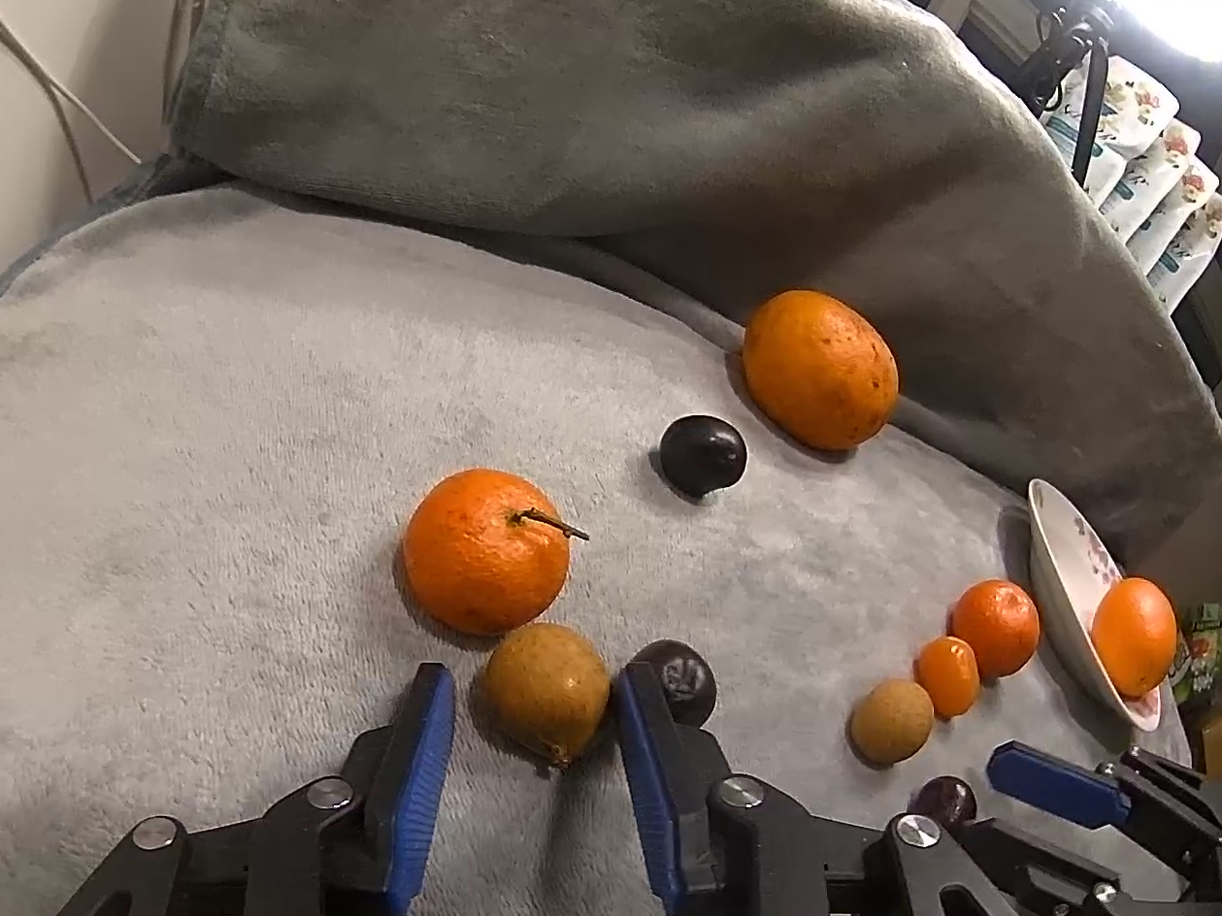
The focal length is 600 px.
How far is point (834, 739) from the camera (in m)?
0.150
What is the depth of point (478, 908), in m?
0.096
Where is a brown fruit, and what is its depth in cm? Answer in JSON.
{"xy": [548, 692], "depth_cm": 11.2}
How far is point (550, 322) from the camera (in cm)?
22.1
